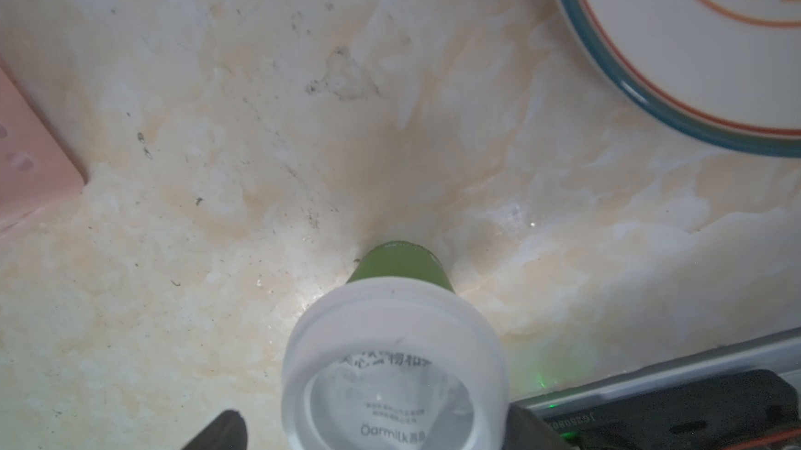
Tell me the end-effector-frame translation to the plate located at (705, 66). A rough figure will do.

Right by 0.11 m, then up by 0.09 m, then forward by 0.05 m.

